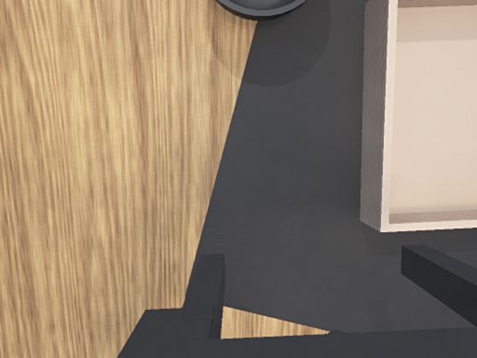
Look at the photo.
Operator: Test item: indicate whether the tray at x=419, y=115 is located left or right of the gripper.
1) right
2) left
Robot: 1)
Operator: Up or down, and how much, to bring the fingers in line with the tray in the wrist camera picture?
1) 8.2 cm down
2) 8.2 cm up
Robot: 2)
Operator: distance left right from fingers to the surface at x=424, y=167?
1) 9.7 cm right
2) 9.7 cm left
Robot: 1)
Operator: Work out how much the end effector should move sideways and vertically to point at the surface at x=338, y=15.
1) 3.1 cm left and 14.7 cm up
2) 3.1 cm right and 14.7 cm down
3) 3.1 cm right and 14.7 cm up
4) 3.1 cm left and 14.7 cm down
Robot: 3)
Operator: For the gripper to line up with the surface at x=424, y=167, what vertical move in the gripper's own frame is needed?
1) 4.5 cm down
2) 4.5 cm up
Robot: 2)
Operator: Question for the scene: gripper goes 11 cm ahead in its facing direction — is the tray still beyond it?
1) Yes
2) No
Robot: 2)
Operator: I need to point straight at the surface at x=290, y=92. How much left/right, how much up/down?
1) 0.1 cm left and 9.7 cm up
2) 0.1 cm left and 9.7 cm down
Robot: 1)
